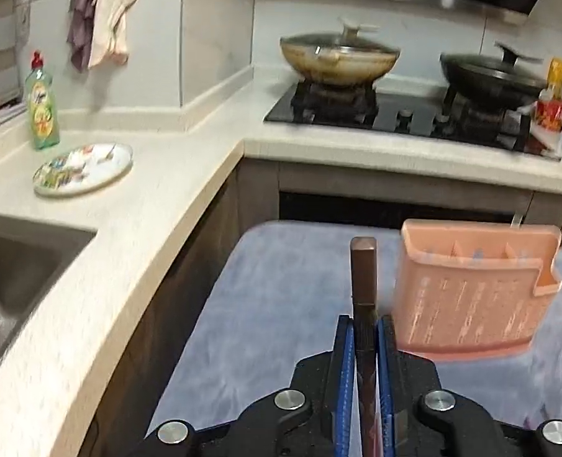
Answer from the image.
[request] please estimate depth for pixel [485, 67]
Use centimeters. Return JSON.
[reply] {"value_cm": 80.1}
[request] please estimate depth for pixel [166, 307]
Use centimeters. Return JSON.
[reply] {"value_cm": 52.9}
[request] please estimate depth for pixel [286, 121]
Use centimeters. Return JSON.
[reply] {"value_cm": 87.9}
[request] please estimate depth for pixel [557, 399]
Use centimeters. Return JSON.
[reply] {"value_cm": 31.5}
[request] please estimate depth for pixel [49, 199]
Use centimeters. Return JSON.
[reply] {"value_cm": 57.6}
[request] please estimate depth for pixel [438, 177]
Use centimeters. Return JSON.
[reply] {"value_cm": 76.9}
